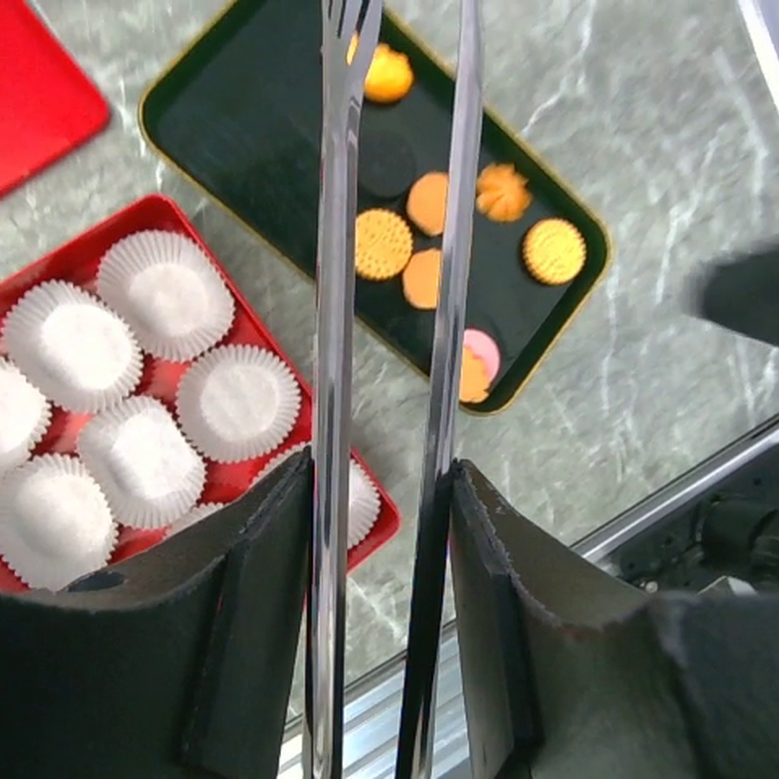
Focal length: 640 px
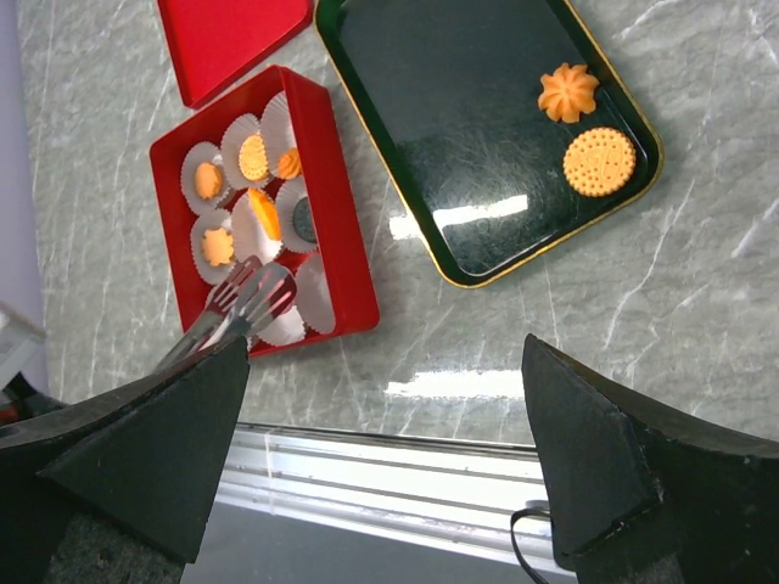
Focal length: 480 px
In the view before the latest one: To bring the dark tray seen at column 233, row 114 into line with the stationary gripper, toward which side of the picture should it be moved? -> right
